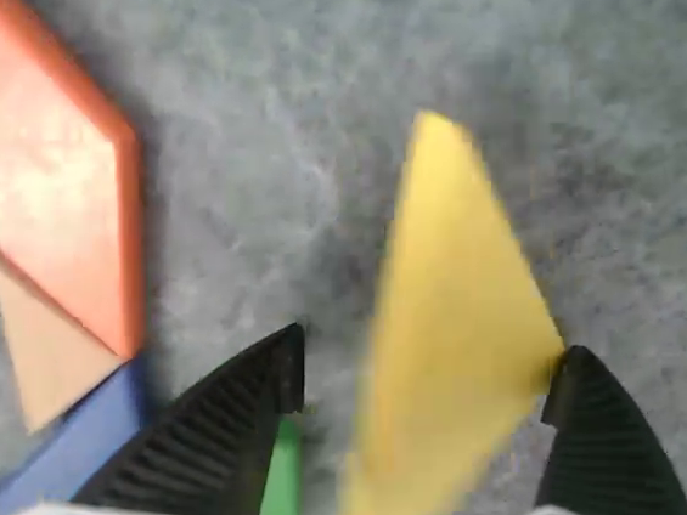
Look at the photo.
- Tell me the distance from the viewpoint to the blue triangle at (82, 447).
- 12.3 centimetres
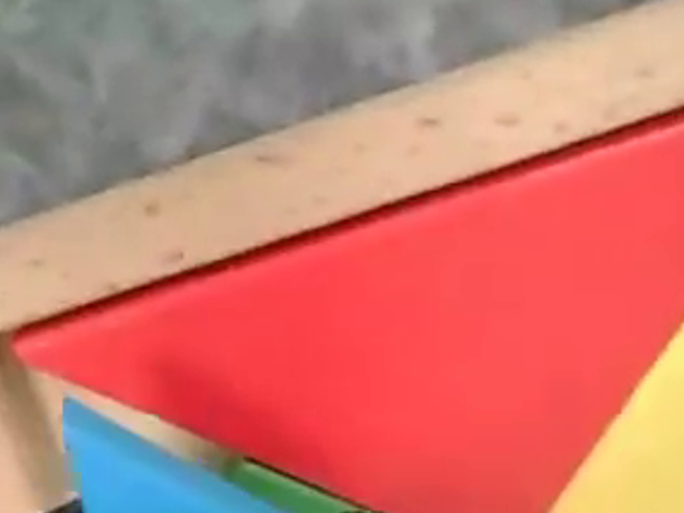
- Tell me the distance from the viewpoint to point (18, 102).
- 11.9 centimetres
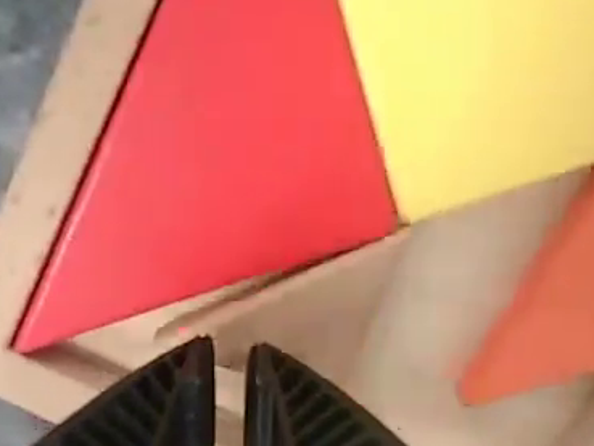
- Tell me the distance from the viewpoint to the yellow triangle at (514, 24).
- 11.1 centimetres
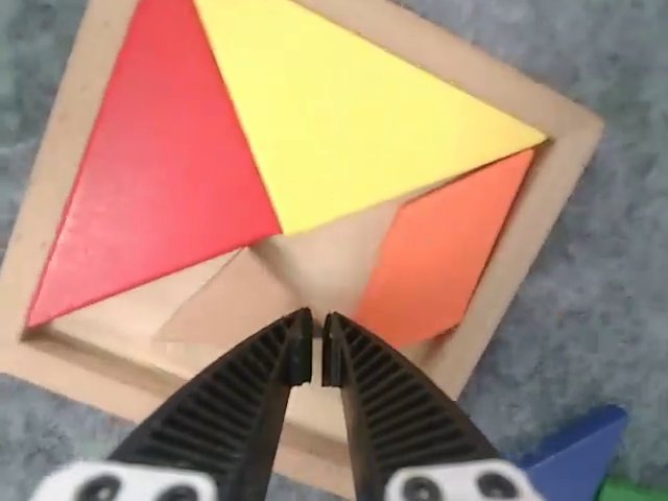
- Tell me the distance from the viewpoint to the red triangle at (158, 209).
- 11.3 centimetres
